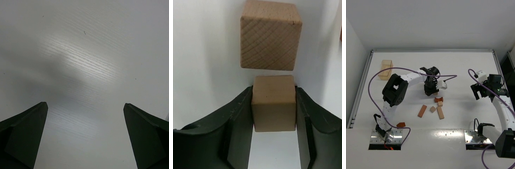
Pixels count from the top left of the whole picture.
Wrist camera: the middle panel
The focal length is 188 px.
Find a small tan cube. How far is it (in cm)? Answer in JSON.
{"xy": [274, 102], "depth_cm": 12.3}
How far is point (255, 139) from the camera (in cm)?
18.8
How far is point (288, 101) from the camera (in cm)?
12.4
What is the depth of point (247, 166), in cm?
11.4
